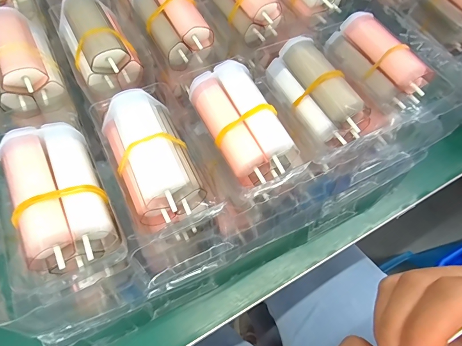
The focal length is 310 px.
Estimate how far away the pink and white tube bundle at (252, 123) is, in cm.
16.8
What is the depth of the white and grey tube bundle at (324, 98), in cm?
18.9
